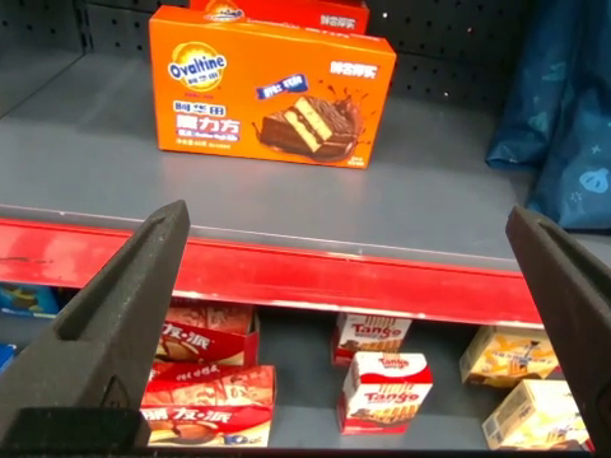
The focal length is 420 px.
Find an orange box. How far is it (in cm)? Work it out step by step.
Pixel: (270, 94)
Edge pixels: (152, 75), (383, 110)
Size in pixels = √((383 - 152)² + (110 - 75)²) = 234 px
True size ≈ 17.4 cm
Distance = focal length · true size / size in pixels = 420 · 17.4 / 234 = 31.2 cm
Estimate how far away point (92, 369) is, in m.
0.07
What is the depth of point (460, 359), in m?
0.71
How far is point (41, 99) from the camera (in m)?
0.38
